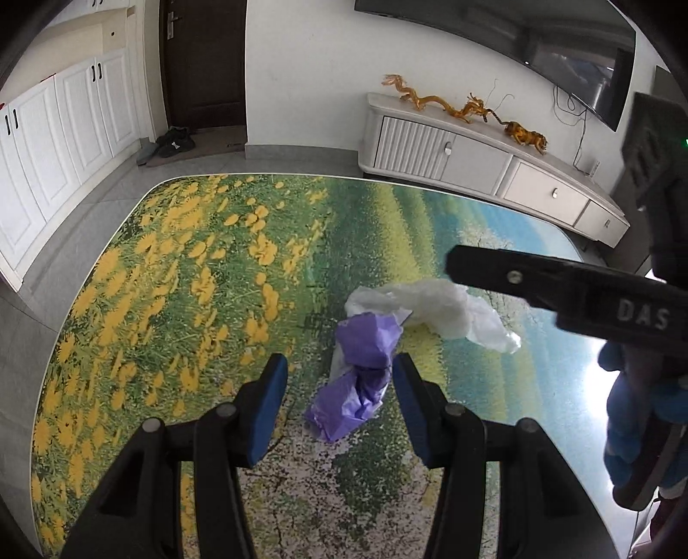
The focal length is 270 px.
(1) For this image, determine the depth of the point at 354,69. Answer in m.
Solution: The camera is 0.867m from the point at 354,69.
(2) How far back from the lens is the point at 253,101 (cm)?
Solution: I'd estimate 101.4cm.
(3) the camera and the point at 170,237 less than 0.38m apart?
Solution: Yes
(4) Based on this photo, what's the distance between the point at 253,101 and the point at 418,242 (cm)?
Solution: Looks like 129.1cm.
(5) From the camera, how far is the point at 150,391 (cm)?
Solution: 12.4cm, roughly.
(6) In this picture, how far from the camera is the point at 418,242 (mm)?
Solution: Its depth is about 225mm.
